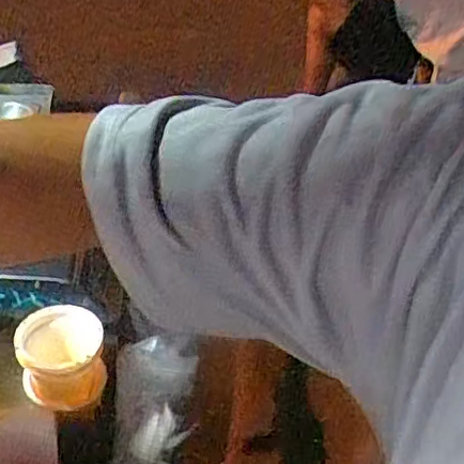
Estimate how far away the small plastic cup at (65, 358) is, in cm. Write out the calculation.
Endpoints: (62, 304), (63, 412)
Real size ≈ 9.5 cm
Size in the image = √((63 - 62)² + (412 - 304)²) = 108 px
Focal length ≈ 630 px
Depth = focal length × real size / size in the image = 630 × 9.5 / 108 = 55.4 cm
